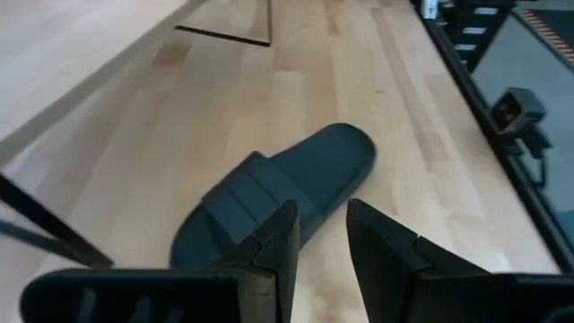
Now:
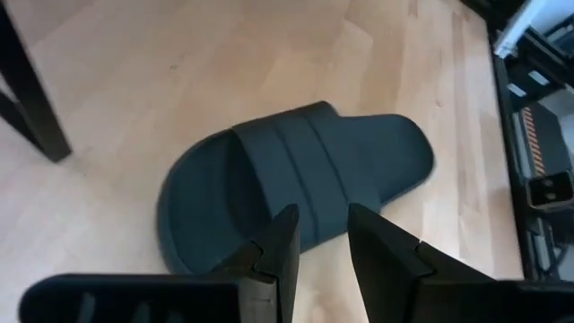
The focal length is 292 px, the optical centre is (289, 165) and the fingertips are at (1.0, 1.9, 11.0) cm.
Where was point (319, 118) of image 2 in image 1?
[255, 166]
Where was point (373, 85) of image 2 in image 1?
[314, 108]
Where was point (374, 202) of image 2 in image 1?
[314, 214]
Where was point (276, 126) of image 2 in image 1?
[227, 187]
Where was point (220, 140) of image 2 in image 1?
[197, 213]
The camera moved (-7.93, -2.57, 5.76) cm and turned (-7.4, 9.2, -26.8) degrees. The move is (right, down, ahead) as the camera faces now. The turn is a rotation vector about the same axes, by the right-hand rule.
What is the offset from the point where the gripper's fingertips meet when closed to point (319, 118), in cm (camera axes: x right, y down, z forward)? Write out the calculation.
Match in image 1: (255, 166)
Lens distortion: small
Corrected for the turn = (255, 166) rotated by (7.4, -9.2, 26.8) degrees = (219, 102)
Disparity in x = 219 - 319 = -100 px
Pixels from centre = 219 - 289 = -70 px
Depth = (focal length * move right - pixels from centre * move ahead) / disparity = (292 * (-7.93) - (-70) * 5.76) / (-100) = (-2315.56 - (-403.2)) / (-100) = -1912.36 / (-100) = 19.1 cm
Right of the camera = (x - centre x) * depth / focal length = (319 - 289) * 19.1 / 292 = 2.0 cm
Down from the camera = (y - centre y) * depth / focal length = (118 - 165) * 19.1 / 292 = -3.1 cm
From the fingertips = (right, down, depth) - fingertips = (2.0, -3.1, 19.1) - (1.0, 1.9, 11.0) = (1.0, -5.0, 8.1) cm
Is that point where the fingertips would close? no
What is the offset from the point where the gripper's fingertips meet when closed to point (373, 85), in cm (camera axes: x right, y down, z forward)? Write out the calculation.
Match in image 1: (314, 108)
Lens distortion: small
Corrected for the turn = (314, 108) rotated by (7.4, -9.2, 26.8) degrees = (301, 77)
Disparity in x = 301 - 373 = -72 px
Pixels from centre = 301 - 289 = 12 px
Depth = (focal length * move right - pixels from centre * move ahead) / disparity = (292 * (-7.93) - 12 * 5.76) / (-72) = (-2315.56 - 69.12) / (-72) = -2384.68 / (-72) = 33.1 cm
Right of the camera = (x - centre x) * depth / focal length = (373 - 289) * 33.1 / 292 = 9.5 cm
Down from the camera = (y - centre y) * depth / focal length = (85 - 165) * 33.1 / 292 = -9.1 cm
From the fingertips = (right, down, depth) - fingertips = (9.5, -9.1, 33.1) - (1.0, 1.9, 11.0) = (8.5, -11.0, 22.1) cm
Is that point where the fingertips would close? no
